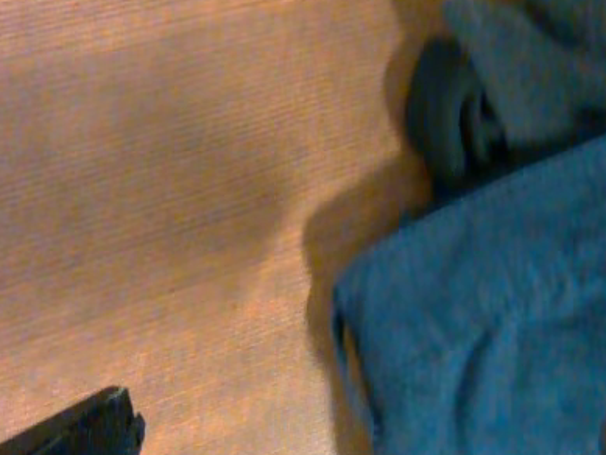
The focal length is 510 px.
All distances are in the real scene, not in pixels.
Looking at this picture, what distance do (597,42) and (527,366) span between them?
12.4 cm

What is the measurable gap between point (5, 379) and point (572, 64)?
0.222 meters

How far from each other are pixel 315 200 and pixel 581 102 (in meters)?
0.105

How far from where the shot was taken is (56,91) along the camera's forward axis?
18.9cm

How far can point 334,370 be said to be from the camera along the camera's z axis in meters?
0.180

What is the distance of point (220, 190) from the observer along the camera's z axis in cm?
18.8

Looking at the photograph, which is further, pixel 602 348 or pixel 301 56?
pixel 301 56

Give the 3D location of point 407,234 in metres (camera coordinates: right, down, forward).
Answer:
(0.035, 0.002, 0.167)

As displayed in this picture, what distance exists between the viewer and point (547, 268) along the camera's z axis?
0.533 feet

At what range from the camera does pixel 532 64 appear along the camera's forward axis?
0.580 feet

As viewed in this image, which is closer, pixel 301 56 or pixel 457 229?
pixel 457 229

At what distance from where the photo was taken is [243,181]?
0.620 ft

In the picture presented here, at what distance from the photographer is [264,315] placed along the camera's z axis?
7.14 inches

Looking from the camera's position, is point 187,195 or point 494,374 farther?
point 187,195

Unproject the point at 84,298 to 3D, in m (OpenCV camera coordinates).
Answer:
(-0.071, 0.024, 0.178)

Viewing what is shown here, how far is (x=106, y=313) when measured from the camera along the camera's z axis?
17.7 cm

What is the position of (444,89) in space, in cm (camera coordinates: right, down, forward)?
(5.1, -5.0, 17.8)

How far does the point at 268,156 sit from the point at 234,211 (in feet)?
0.079

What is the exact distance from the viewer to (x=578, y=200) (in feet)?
0.540

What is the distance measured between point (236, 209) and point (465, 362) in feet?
0.313
